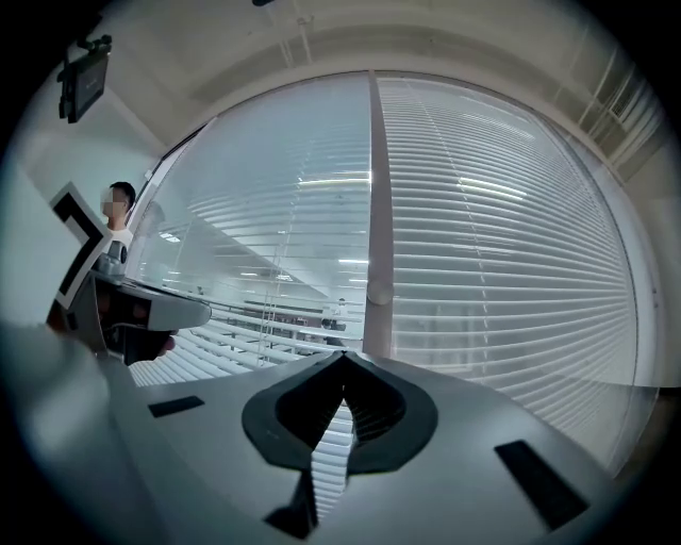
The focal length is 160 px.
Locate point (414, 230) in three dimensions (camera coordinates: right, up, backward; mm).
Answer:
(101, 56, -210)

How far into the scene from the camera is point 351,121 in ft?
1.109

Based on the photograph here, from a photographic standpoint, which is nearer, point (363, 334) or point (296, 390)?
point (296, 390)

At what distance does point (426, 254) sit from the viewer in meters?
0.197

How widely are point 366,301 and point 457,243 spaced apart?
152 mm

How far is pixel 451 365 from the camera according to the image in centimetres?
15.4

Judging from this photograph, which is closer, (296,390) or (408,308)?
(296,390)

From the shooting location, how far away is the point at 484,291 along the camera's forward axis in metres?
0.172

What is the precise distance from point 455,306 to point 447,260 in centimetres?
6.1

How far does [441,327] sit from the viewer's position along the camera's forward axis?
0.551ft

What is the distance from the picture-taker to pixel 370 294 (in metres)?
0.189

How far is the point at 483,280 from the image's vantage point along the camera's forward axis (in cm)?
17.6

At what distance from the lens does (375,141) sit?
277mm

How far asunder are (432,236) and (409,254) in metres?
0.046

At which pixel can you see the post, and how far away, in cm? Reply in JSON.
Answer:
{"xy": [375, 214], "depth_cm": 22.2}

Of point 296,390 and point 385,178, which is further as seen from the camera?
point 385,178

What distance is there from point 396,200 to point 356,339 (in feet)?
0.675

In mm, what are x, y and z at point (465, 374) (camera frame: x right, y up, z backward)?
(151, -126, -147)
